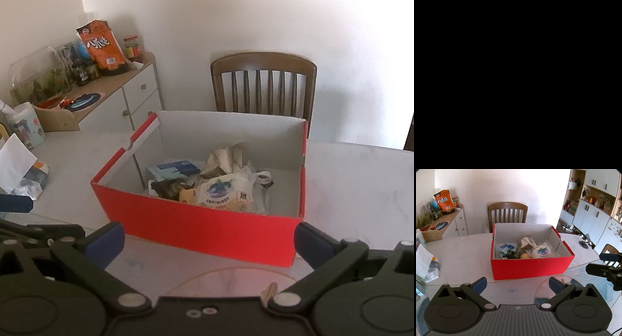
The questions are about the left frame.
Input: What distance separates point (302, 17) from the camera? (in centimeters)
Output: 89.3 centimeters
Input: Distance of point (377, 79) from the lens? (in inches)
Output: 37.5 inches
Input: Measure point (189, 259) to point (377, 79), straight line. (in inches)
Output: 44.2 inches
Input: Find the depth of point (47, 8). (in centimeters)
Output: 82.7 centimeters
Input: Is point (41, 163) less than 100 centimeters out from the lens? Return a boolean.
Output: true
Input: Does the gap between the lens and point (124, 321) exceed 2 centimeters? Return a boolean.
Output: true
